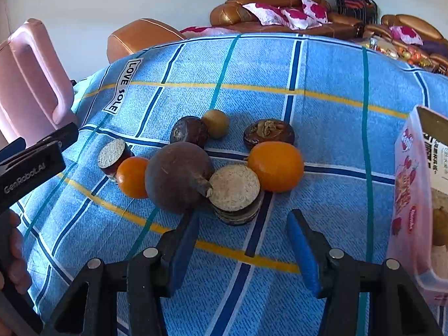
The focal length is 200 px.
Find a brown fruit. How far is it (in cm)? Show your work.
Position in the image: (216, 120)
Endpoints: (210, 110), (224, 136)
Span in the image = √((224 - 210)² + (136 - 110)²) = 30 px
Actual span ≈ 2.7 cm
Depth = focal length · actual span / span in the image = 200 · 2.7 / 30 = 18.0 cm
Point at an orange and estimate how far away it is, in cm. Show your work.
Position in the image: (276, 162)
Endpoints: (275, 141), (275, 192)
Span in the image = 192 - 141 = 51 px
Actual span ≈ 3.4 cm
Depth = focal length · actual span / span in the image = 200 · 3.4 / 51 = 13.3 cm
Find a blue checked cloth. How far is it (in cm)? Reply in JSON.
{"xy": [243, 303], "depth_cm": 9.3}
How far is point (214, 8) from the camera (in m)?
1.878
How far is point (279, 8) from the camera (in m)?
1.910
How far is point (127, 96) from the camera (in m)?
0.233
